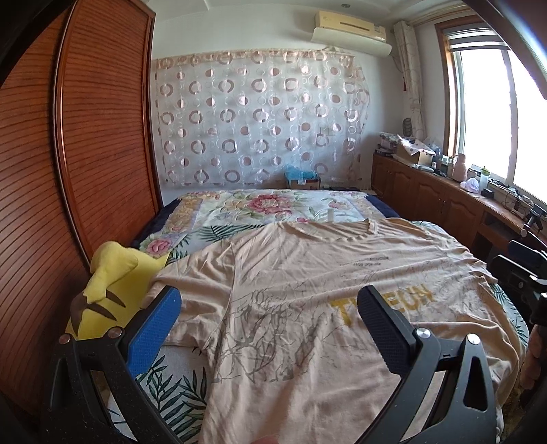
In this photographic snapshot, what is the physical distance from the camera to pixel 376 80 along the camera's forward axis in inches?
62.01

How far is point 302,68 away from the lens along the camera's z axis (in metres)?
1.546

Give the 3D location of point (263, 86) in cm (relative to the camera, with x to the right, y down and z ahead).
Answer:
(-4.0, -132.1, 162.6)

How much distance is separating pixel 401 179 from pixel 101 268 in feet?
6.803

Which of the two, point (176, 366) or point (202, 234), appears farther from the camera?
point (202, 234)

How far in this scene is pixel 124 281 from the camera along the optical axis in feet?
1.366

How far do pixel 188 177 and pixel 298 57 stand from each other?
1.620 m

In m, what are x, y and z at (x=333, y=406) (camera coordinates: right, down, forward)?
(0.062, 0.167, 0.140)

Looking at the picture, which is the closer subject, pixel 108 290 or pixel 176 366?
pixel 176 366

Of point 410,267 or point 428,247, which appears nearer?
point 410,267

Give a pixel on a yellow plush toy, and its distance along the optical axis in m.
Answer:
[113, 294], 0.375 m

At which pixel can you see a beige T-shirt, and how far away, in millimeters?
(301, 273), 321 millimeters

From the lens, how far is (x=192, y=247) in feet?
1.302

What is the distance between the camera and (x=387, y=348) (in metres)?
0.069

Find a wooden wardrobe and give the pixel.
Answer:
(85, 137)

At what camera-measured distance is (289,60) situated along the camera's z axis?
59.07 inches

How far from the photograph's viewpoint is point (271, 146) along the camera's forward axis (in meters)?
1.912

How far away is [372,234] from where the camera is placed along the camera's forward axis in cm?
42.1

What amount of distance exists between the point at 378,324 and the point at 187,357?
0.208m

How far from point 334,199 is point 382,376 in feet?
4.174
